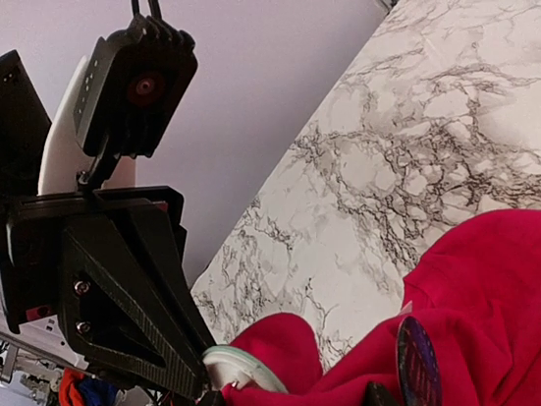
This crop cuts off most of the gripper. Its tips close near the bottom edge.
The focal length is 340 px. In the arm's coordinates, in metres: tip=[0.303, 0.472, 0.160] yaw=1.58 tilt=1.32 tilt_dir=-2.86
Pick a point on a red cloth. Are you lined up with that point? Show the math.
Red cloth: at (509, 294)
Going straight down, the gripper lands at: (290, 404)
Error right in the image ~ 0.057 m
Error up in the image ~ 0.063 m
Image right, in the arm's axes = (cos(yaw), sin(yaw)) = (cos(1.58), sin(1.58)) = (-0.009, 1.000)
Image up, in the arm's axes = (-sin(yaw), cos(yaw)) = (-1.000, -0.009)
Move = error right * image right + error up * image up = 0.057 * (-0.009, 1.000) + 0.063 * (-1.000, -0.009) = (-0.064, 0.056) m
Target = tip + move = (0.303, 0.472) + (-0.064, 0.056) = (0.239, 0.528) m
Distance to move = sqrt((-0.064)**2 + 0.056**2) = 0.085 m
Lined up (within 0.02 m)? 0.085 >= 0.02, so no
